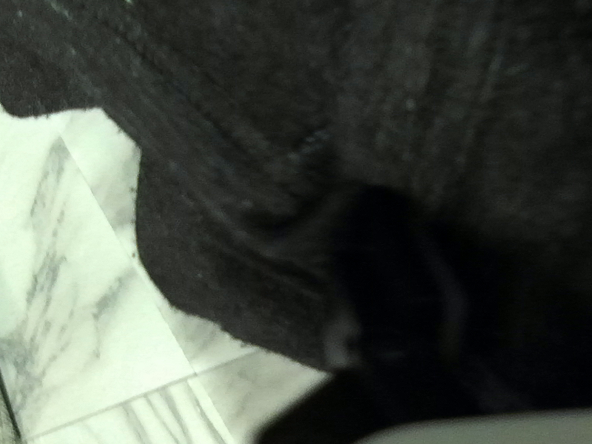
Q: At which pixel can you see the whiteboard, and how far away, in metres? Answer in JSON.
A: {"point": null, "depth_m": null}
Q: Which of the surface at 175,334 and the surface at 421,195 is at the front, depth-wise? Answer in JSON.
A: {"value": "surface at 421,195"}
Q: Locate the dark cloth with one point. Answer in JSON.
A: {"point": [518, 51]}
